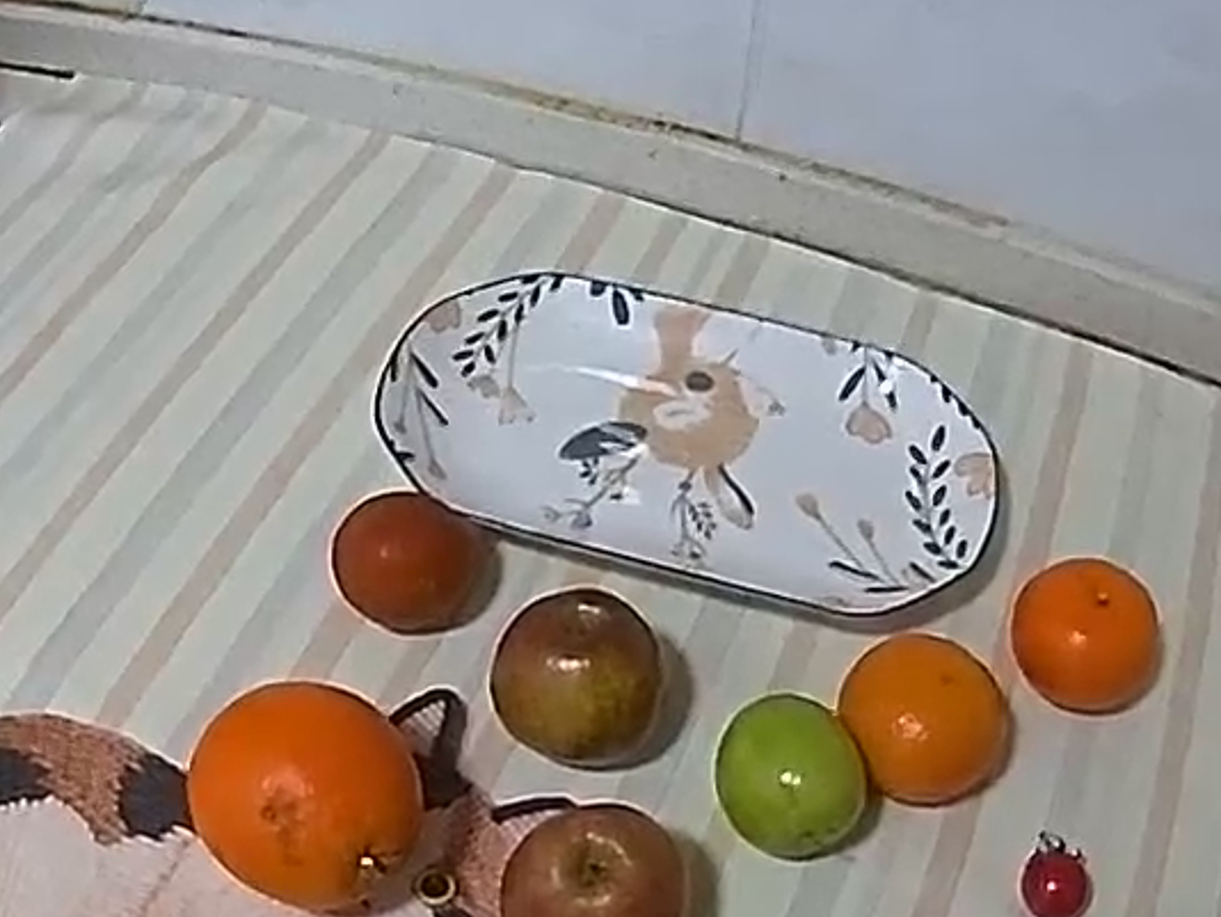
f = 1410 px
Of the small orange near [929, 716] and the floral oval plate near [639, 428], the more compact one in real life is the small orange.
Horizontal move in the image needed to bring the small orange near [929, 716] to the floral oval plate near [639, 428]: left.
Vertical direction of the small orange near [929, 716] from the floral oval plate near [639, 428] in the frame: down
